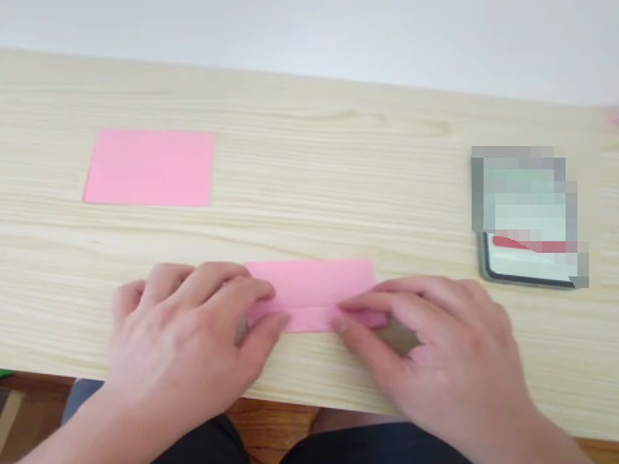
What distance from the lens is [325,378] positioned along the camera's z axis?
10.78 inches

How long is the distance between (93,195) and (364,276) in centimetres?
23.3

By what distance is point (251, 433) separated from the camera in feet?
2.691

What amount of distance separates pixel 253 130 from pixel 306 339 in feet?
0.850

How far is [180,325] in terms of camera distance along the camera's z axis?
0.219 metres

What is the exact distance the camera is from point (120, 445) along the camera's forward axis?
184mm

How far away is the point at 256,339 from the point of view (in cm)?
25.6

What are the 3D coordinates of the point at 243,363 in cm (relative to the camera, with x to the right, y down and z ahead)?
(-3.8, 10.4, 23.3)

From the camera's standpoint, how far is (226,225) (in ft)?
1.088

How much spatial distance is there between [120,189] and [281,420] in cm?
82.7

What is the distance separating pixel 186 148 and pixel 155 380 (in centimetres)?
27.2

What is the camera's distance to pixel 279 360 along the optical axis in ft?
0.893

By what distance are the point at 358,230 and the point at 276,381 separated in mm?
173

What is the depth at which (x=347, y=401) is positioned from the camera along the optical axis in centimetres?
27.0

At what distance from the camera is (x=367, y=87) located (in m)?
0.461

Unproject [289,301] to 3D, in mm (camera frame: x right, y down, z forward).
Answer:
(-15, 70, 310)

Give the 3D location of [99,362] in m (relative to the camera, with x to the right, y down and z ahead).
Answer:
(-0.142, 0.118, 0.246)
